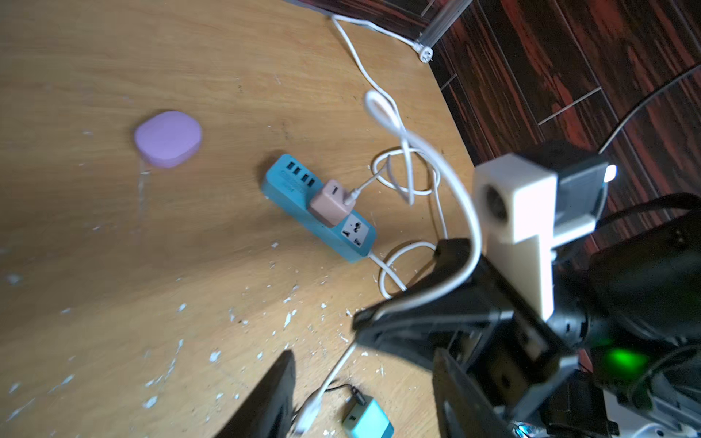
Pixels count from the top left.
What's the minimum gripper opening that fits around the peach cube-shaped plug adapter? (in inches) 1.8
distance camera the blue power strip
(in inches) 11.6
